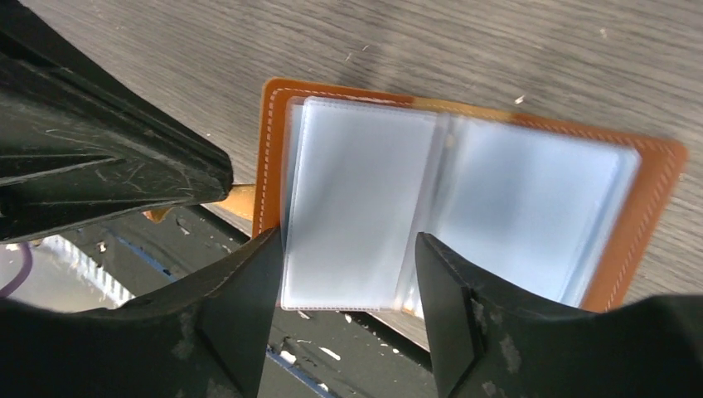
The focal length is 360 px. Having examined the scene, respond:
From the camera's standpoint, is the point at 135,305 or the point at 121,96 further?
the point at 121,96

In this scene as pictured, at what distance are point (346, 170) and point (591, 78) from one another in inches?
3.74

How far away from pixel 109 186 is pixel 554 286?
16.9 centimetres

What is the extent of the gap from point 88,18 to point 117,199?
0.185 m

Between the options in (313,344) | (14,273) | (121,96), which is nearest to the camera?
(121,96)

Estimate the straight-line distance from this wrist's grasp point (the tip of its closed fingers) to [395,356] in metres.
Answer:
0.085

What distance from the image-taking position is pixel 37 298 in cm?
36.1

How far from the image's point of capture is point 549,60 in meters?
0.132

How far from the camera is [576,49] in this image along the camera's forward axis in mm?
128

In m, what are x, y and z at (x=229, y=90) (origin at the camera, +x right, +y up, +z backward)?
(-0.070, 0.061, -0.200)

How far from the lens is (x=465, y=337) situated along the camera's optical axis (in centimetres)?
8.1

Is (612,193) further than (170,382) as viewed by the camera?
Yes

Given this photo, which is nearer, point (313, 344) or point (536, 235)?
point (536, 235)

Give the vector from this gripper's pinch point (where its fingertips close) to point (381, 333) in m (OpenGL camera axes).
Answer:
(0.018, -0.056, -0.046)

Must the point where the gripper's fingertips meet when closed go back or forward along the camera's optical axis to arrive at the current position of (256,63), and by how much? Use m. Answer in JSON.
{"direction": "forward", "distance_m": 0.038}

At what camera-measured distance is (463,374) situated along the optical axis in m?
0.083

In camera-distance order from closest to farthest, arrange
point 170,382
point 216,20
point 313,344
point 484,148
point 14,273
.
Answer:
point 170,382, point 484,148, point 216,20, point 313,344, point 14,273

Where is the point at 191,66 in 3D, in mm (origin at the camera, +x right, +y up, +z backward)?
(-95, 78, -208)

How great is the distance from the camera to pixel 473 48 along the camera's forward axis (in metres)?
0.143

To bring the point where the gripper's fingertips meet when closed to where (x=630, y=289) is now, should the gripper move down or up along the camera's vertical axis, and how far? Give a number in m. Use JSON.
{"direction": "down", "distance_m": 0.018}

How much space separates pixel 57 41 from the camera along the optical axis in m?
0.109

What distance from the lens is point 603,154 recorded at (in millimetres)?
127

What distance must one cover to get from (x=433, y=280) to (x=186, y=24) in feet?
0.638

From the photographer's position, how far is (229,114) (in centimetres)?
20.4

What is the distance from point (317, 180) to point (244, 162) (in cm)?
9.4

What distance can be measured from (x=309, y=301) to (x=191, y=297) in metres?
0.071

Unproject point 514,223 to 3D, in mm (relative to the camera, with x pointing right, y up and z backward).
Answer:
(62, -9, -139)
